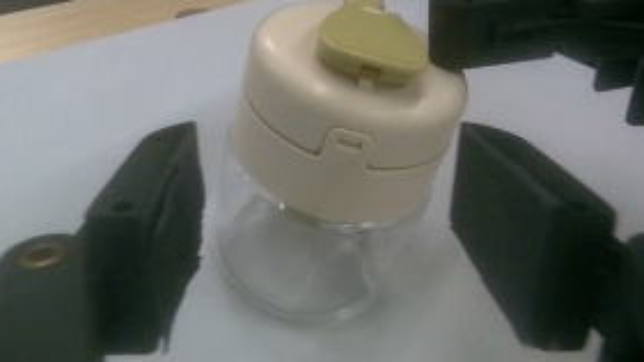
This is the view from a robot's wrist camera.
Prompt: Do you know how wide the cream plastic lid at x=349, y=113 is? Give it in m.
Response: 0.070 metres

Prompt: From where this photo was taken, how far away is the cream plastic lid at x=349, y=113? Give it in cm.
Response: 14.8 centimetres

